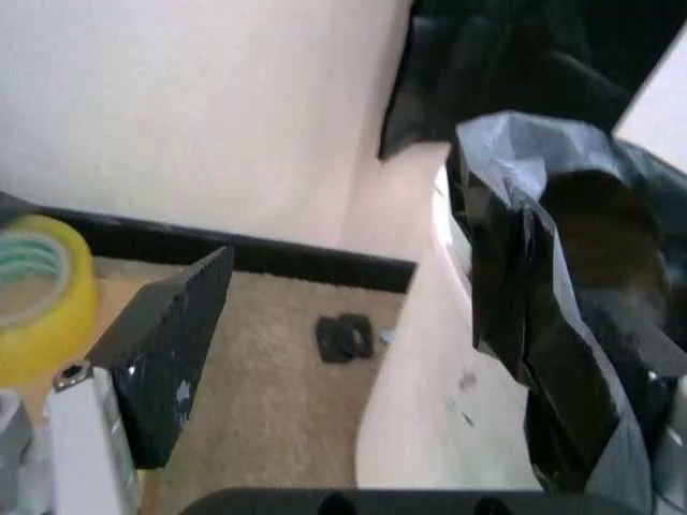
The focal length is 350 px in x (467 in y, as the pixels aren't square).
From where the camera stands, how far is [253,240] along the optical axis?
0.492m

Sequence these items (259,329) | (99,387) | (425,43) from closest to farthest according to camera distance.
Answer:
1. (99,387)
2. (425,43)
3. (259,329)

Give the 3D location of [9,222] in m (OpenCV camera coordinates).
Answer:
(-0.322, -0.027, 0.330)

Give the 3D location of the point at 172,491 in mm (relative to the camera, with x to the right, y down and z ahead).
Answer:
(-170, 172, 341)

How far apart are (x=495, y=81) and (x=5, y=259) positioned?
52.7 centimetres

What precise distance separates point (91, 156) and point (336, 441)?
0.379 metres

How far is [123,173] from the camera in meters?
0.410

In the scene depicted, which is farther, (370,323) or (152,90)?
(370,323)

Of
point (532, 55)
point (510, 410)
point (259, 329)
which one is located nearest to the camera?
point (510, 410)

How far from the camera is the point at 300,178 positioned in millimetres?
453

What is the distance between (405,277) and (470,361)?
37.5 cm

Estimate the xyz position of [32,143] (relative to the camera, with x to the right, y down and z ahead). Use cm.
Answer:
(-34.1, -9.6, 37.6)

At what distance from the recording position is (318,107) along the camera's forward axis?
406 millimetres

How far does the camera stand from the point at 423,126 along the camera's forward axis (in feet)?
1.295

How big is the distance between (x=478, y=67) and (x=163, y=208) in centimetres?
40.1

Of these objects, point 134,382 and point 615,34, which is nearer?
point 134,382

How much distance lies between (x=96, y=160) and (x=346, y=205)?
12.06 inches

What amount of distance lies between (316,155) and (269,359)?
0.207 m

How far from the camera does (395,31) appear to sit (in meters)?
0.375

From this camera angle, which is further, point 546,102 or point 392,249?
point 392,249

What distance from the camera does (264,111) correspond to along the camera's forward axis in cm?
39.7

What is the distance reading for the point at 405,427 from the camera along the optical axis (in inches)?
11.51

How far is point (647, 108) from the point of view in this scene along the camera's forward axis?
1.536 feet
